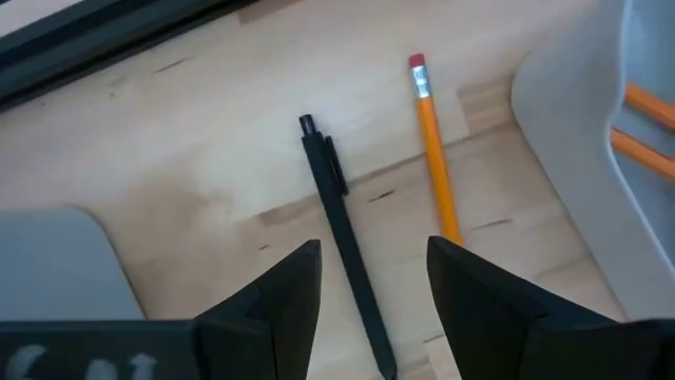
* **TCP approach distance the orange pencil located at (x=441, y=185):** 58 millimeters.
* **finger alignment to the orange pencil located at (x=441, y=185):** Right 37 millimeters, up 4 millimeters.
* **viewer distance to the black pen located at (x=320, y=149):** 162 millimeters.
